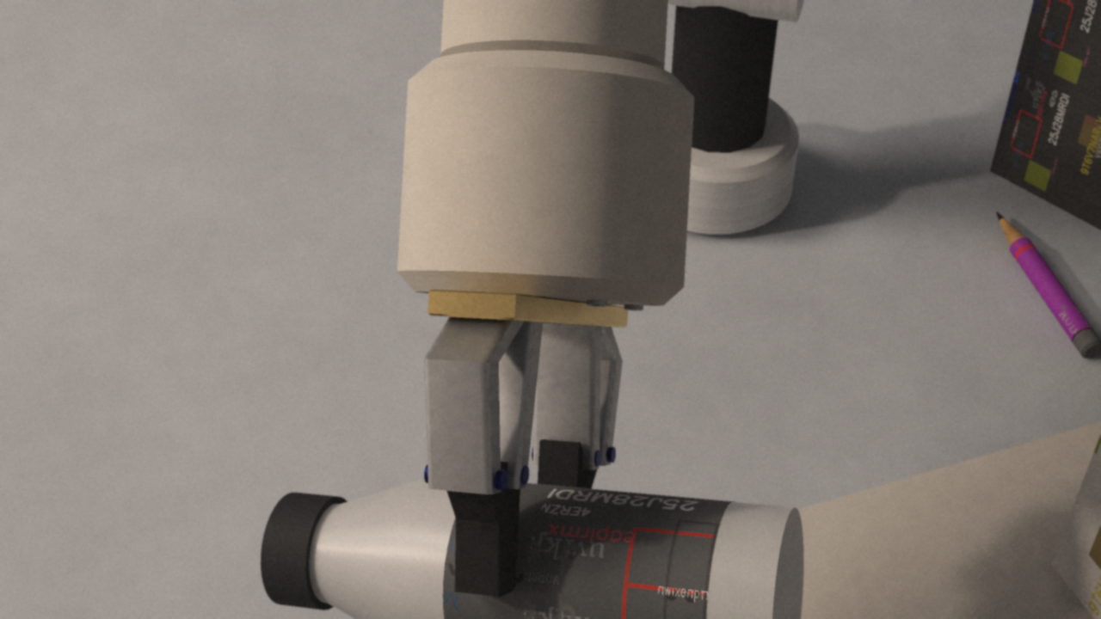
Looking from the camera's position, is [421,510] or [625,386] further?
[625,386]

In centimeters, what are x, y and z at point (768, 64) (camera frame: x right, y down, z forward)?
(8.7, -9.7, 58.8)

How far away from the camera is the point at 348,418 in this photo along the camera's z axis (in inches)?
21.52

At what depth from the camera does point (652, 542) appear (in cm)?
34.6

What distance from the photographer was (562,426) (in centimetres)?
40.0

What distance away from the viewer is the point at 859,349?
57.3 cm

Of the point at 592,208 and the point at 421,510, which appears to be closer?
the point at 592,208

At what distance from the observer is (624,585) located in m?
0.34

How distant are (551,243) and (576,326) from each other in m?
0.06

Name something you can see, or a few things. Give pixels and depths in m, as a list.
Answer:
- bottle (556, 556): 0.351 m

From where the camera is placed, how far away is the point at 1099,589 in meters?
0.47

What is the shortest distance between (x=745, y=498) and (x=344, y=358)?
0.16m

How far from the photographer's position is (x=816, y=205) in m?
0.64

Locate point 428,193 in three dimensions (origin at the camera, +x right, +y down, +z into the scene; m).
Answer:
(-0.029, -0.028, 0.353)

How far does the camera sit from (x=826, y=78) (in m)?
0.71

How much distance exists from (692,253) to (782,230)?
0.04 m

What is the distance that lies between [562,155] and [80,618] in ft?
0.82
